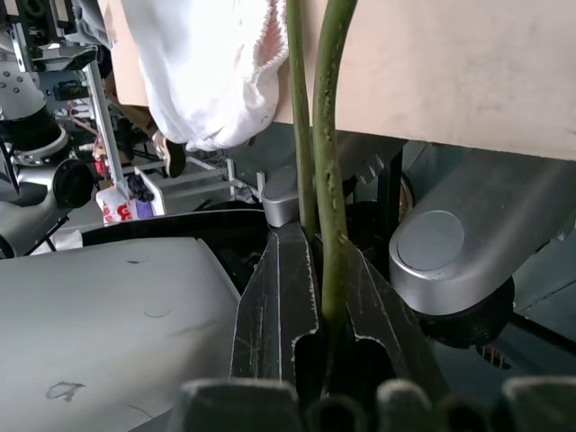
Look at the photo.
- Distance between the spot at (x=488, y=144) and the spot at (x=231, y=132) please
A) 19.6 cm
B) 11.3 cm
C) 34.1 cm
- A) 19.6 cm
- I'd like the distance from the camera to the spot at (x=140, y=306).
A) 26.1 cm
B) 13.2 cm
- A) 26.1 cm
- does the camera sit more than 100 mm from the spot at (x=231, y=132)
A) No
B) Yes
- B) Yes
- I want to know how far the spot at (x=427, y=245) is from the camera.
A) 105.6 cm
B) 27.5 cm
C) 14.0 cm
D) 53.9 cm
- B) 27.5 cm
